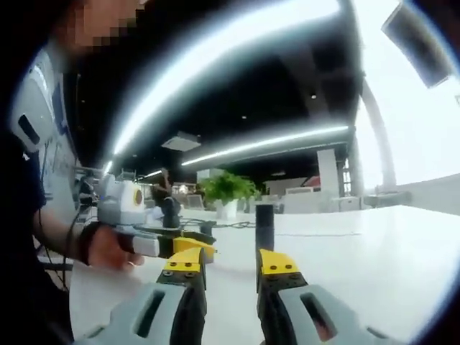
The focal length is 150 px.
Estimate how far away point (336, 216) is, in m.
0.732
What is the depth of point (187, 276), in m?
0.063
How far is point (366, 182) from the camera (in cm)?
264.1
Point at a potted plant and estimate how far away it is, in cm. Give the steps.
Pixel: (226, 188)
Opposite edges: (212, 202), (252, 182)
Span in pixels = sqrt((252 - 212)^2 + (202 - 182)^2) = 45 px
Real span ≈ 29.8 cm
Distance = focal length * real span / span in pixels = 150 * 29.8 / 45 = 99.3 cm
